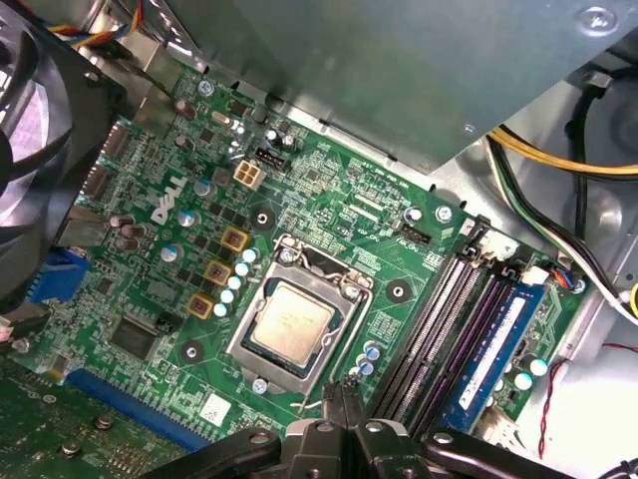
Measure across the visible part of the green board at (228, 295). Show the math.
Real size ~ 15.8 cm
Edges: (167, 415), (312, 132)
Size in the image = sqrt((312 - 167)**2 + (415 - 132)**2) = 318 px
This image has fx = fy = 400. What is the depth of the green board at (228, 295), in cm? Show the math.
Depth = focal length * real size / size in the image = 400 * 15.8 / 318 = 19.9 cm
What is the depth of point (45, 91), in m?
0.132
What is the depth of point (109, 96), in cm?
13.6
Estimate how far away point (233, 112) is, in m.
0.195
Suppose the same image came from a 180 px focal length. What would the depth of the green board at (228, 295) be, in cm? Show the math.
Depth = focal length * real size / size in the image = 180 * 15.8 / 318 = 8.9 cm
